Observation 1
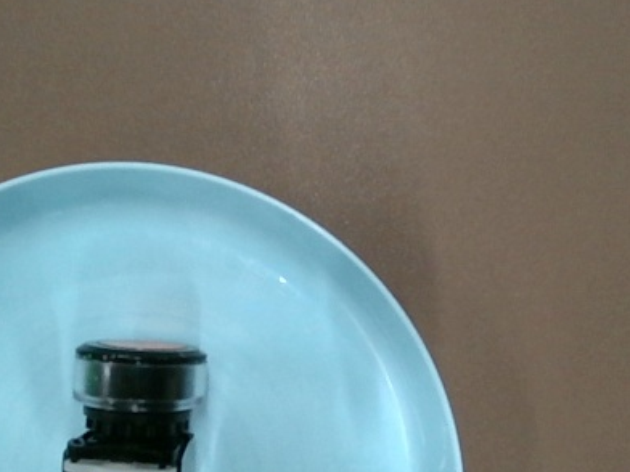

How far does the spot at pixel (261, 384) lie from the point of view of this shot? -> 7.1 in, roughly.
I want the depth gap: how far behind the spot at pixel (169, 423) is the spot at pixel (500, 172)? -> 1.6 in farther.
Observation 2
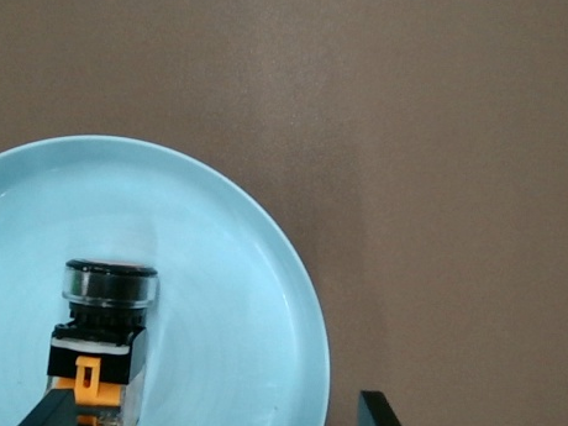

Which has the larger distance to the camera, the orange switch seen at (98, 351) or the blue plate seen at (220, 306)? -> The blue plate is the farther one.
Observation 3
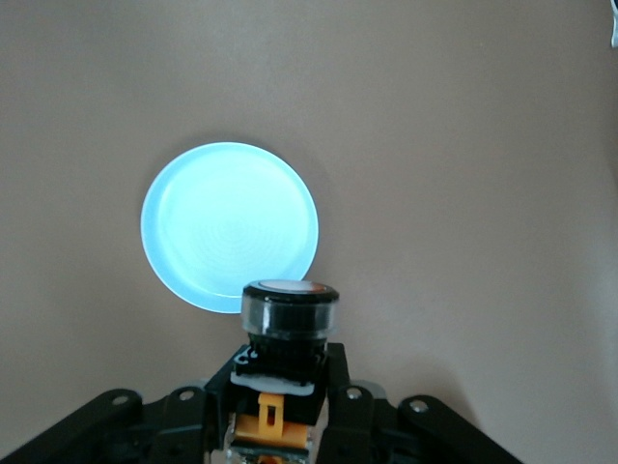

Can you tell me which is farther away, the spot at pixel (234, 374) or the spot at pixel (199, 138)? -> The spot at pixel (199, 138).
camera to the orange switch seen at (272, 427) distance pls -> Around 4.8 in.
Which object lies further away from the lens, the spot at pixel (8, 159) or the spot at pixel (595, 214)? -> Probably the spot at pixel (595, 214).
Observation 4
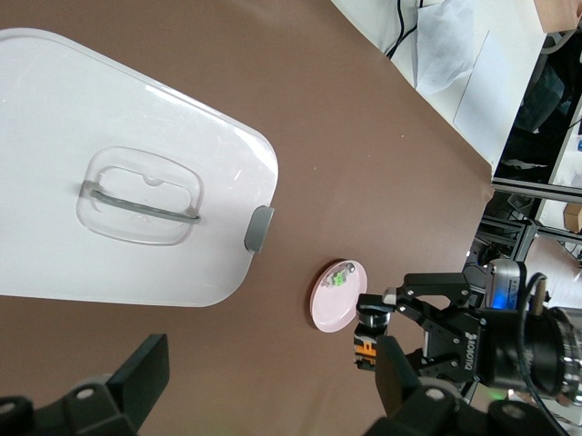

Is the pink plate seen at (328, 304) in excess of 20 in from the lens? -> yes
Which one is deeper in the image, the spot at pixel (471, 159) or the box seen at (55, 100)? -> The spot at pixel (471, 159), it's more distant.
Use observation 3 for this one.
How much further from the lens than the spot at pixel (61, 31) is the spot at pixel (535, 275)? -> by 4.3 in
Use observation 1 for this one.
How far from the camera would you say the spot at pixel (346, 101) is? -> The depth is 7.6 in.
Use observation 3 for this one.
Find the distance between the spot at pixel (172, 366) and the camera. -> About 17.5 in.
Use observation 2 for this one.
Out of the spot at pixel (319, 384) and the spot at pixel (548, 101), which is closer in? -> The spot at pixel (319, 384), by the look of it.
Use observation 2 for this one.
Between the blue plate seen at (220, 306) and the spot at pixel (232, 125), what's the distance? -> That's roughly 3.1 in.
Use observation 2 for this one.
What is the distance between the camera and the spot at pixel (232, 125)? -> It's roughly 8.2 in from the lens.
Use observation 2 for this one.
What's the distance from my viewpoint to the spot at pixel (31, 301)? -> It's 7.6 in away.
